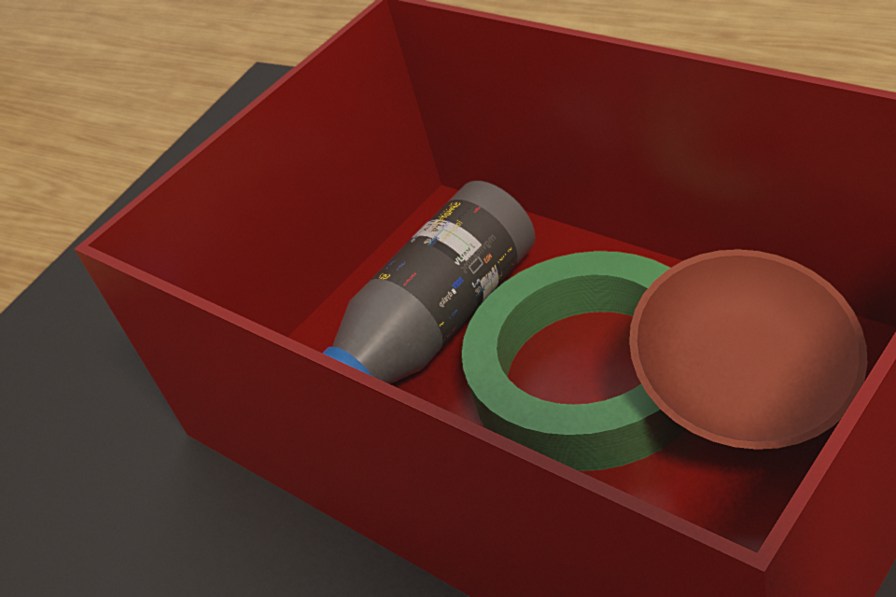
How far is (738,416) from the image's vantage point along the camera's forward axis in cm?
44.4

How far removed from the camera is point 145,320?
18.23 inches

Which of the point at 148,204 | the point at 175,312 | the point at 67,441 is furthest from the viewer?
the point at 67,441

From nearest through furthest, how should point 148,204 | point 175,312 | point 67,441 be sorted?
point 175,312 < point 148,204 < point 67,441

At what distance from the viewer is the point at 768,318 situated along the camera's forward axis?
46.6 cm

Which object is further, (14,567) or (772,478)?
(14,567)

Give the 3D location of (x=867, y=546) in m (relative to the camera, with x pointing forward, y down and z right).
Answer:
(0.371, 0.081, 0.137)

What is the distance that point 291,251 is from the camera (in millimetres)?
551

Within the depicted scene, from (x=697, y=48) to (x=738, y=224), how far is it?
135.9 centimetres

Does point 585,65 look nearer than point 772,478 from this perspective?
No

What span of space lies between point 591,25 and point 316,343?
4.781 ft

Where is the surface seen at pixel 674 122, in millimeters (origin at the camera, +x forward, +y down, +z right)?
(485, -75, 96)

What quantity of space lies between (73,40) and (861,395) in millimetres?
2236

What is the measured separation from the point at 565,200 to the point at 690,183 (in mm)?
81

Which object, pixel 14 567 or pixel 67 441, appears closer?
pixel 14 567

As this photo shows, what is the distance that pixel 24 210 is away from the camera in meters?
1.893

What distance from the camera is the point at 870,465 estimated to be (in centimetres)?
34.1

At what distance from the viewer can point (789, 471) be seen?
17.55 inches

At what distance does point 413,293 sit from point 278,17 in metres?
1.780

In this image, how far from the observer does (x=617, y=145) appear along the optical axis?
517 mm

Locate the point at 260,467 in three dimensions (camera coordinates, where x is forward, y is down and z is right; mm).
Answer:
(500, 74, -82)

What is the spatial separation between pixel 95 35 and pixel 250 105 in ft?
6.383

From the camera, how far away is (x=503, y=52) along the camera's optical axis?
0.523 m
